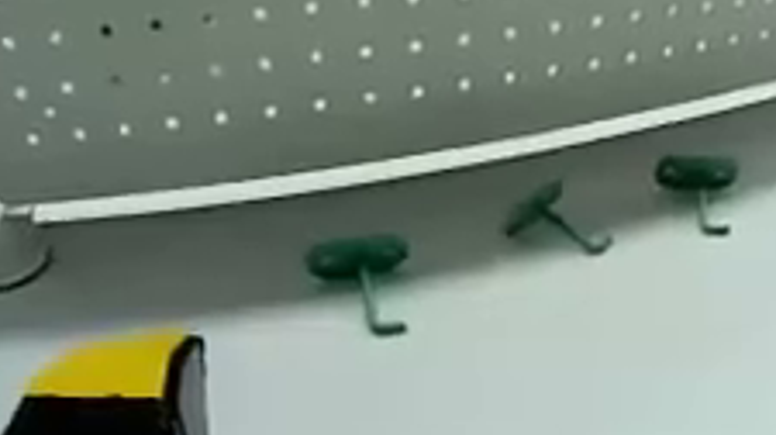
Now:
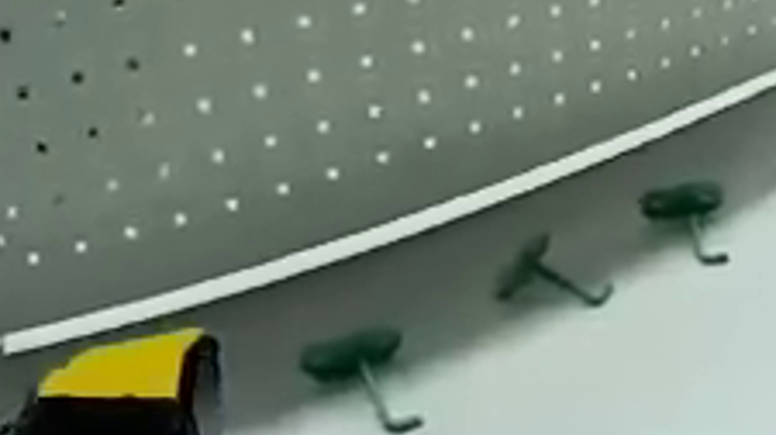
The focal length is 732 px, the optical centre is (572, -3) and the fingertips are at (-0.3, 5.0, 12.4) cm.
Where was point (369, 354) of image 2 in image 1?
[372, 261]
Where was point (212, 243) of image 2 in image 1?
[245, 148]
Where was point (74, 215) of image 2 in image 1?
[124, 99]
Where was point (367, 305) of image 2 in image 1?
[379, 218]
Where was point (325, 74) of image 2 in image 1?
[375, 3]
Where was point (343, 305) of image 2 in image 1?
[356, 215]
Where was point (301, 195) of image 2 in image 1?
[336, 113]
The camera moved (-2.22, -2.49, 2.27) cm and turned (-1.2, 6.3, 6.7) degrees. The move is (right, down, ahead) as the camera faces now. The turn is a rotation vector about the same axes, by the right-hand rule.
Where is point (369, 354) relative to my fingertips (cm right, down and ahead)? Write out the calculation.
In image 1: (372, 261)
Lens distortion: too large to triangulate
Estimated depth: about 27.1 cm
Right of the camera: about -8.5 cm
Down from the camera: about 14.9 cm
Offset = (right, down, depth) - fingertips = (-8.5, 14.9, 27.1) - (-0.3, 5.0, 12.4) = (-8.2, 9.9, 14.7) cm
Between the fingers? no
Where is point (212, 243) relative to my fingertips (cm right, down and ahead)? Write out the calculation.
In image 1: (245, 148)
Lens distortion: too large to triangulate
Estimated depth: about 29.9 cm
Right of the camera: about -16.9 cm
Down from the camera: about 11.5 cm
Offset = (right, down, depth) - fingertips = (-16.9, 11.5, 29.9) - (-0.3, 5.0, 12.4) = (-16.6, 6.5, 17.5) cm
Between the fingers? no
